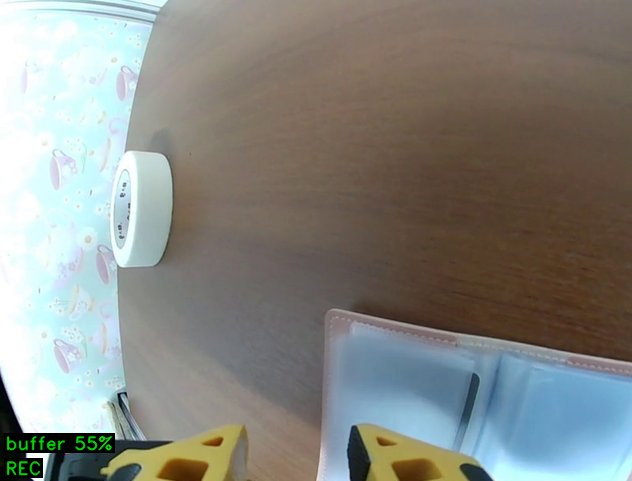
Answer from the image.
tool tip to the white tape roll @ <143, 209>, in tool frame left by 145mm / up by 7mm / forward by 190mm
